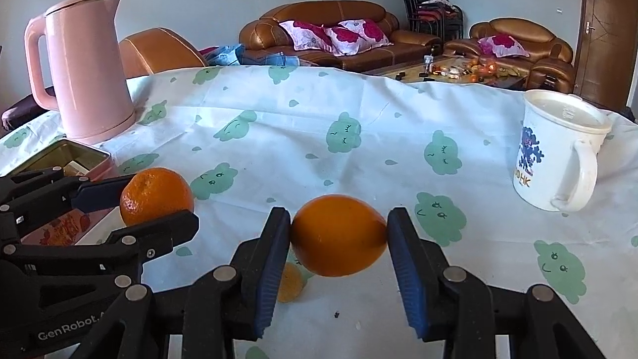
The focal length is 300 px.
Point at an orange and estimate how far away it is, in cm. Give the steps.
Pixel: (337, 234)
Opposite edges: (338, 194), (338, 276)
Size in the image = 276 − 194 = 82 px
Real size ≈ 3.3 cm
Depth = focal length × real size ÷ size in the image = 300 × 3.3 ÷ 82 = 12.1 cm
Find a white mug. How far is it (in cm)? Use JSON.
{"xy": [565, 132], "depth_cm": 20.2}
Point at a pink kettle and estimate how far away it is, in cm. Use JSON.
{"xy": [92, 98], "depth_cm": 34.7}
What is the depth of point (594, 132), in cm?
18.9
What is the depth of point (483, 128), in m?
0.338
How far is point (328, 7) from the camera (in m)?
2.991
